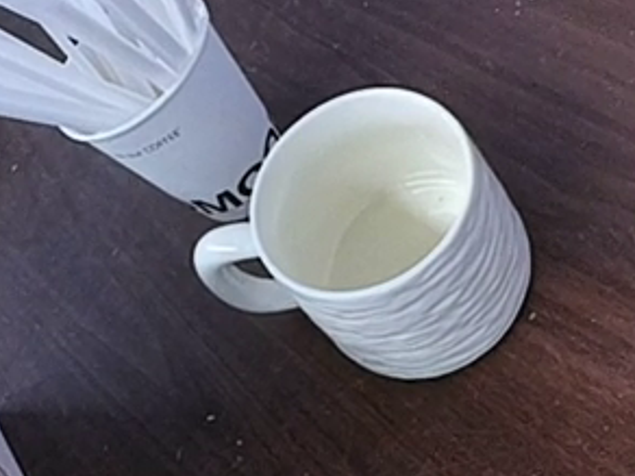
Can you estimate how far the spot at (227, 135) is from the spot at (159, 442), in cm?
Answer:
15.8 cm.
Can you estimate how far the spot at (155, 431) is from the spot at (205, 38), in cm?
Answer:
19.7 cm.
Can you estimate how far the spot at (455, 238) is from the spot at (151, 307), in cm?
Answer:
21.2 cm.
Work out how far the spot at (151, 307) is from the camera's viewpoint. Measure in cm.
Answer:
40.3 cm.
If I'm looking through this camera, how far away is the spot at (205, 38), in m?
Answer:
0.315 m.
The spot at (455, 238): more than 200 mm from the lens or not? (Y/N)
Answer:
Y.
